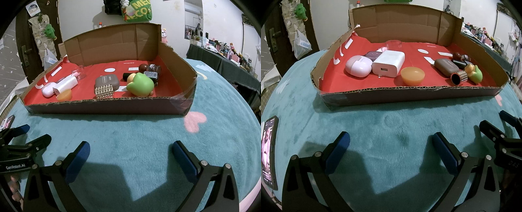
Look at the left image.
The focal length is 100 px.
(1) Looking at this photo, what's the depth of the green toy at pixel column 141, row 85?
Solution: 0.151m
(2) Give the depth of pixel column 114, row 153 relative to the camera.
Solution: 0.110m
(3) is the camera less than 0.3m away from the white charger at pixel column 65, row 85
Solution: yes
(4) Looking at this photo, is pixel column 181, row 45 or the brown case at pixel column 106, row 81 farther from where the picture was taken?
Solution: pixel column 181, row 45
(5) I want to know how far the cardboard tray at pixel column 106, row 107 is from the camera.
Solution: 0.129m
(6) Can you tell me which is farther away, the studded gold cylinder at pixel column 104, row 93 or the pink earbud case at pixel column 47, row 89?
Solution: the pink earbud case
(7) Which is closer to the camera if you compare pixel column 118, row 126 and the orange bowl at pixel column 64, row 95?
Solution: pixel column 118, row 126
